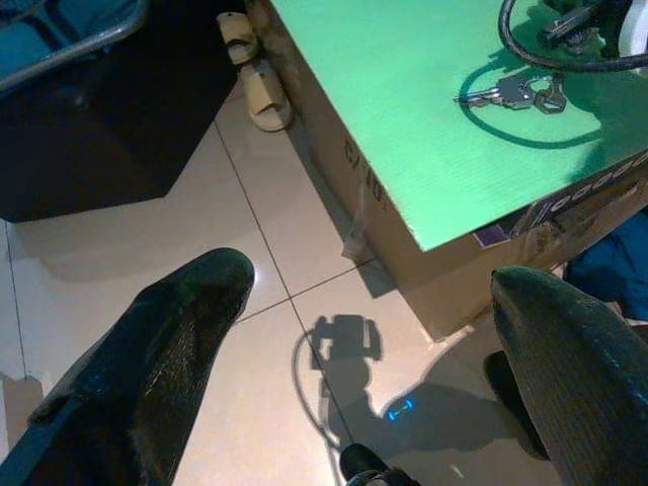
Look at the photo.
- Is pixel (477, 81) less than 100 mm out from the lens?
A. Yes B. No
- B. No
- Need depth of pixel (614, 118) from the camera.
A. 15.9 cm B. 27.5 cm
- B. 27.5 cm
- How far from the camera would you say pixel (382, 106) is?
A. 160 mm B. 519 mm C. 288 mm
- C. 288 mm
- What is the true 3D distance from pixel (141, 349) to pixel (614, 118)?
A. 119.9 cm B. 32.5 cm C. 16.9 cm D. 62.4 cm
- B. 32.5 cm
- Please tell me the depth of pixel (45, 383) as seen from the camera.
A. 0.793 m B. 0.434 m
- A. 0.793 m
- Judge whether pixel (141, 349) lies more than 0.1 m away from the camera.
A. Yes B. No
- B. No
